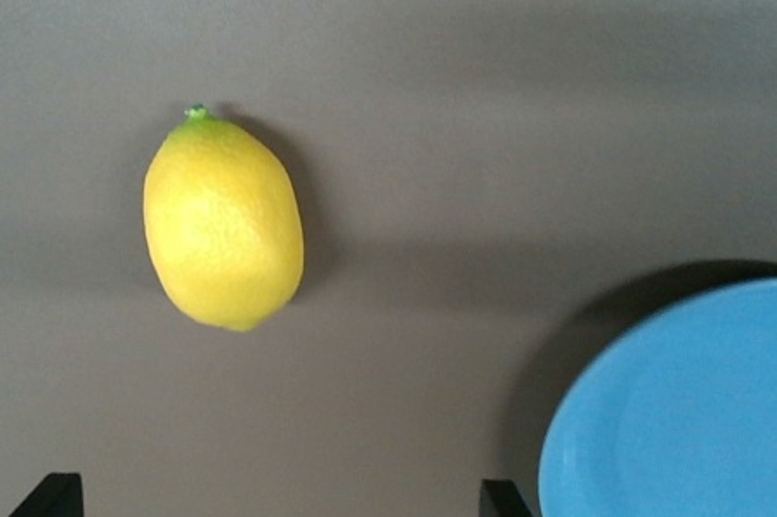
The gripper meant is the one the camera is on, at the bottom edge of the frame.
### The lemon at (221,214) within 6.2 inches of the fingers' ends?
yep

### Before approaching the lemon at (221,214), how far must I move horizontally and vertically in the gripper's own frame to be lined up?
left by 1.1 inches / up by 2.8 inches

